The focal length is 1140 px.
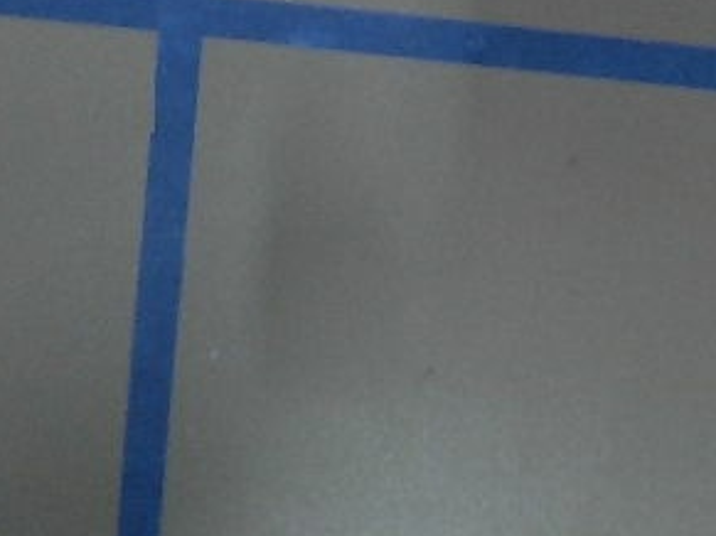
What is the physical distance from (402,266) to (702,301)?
0.071 meters

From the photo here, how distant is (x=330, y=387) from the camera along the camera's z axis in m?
0.272

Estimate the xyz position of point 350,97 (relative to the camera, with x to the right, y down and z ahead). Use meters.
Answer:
(-0.002, -0.039, 0.262)

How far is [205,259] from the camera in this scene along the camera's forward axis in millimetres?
271

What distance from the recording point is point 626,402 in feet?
0.869

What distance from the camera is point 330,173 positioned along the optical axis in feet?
0.868

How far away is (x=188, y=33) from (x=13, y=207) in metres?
0.057

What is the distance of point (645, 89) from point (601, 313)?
53mm

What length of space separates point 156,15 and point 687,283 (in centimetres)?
13.7

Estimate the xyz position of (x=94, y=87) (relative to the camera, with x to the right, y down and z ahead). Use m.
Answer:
(-0.059, -0.041, 0.268)

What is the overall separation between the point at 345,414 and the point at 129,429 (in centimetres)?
5.0

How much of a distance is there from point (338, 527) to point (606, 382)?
0.072 metres

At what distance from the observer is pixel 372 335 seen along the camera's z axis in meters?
0.269

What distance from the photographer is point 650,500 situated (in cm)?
26.8

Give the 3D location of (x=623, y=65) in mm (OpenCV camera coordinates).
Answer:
(61, -46, 253)

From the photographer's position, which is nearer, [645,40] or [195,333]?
[645,40]

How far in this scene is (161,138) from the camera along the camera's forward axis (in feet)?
0.878

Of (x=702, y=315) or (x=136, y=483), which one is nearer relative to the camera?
(x=702, y=315)

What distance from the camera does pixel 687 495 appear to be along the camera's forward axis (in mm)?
267

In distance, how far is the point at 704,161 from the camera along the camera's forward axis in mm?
254
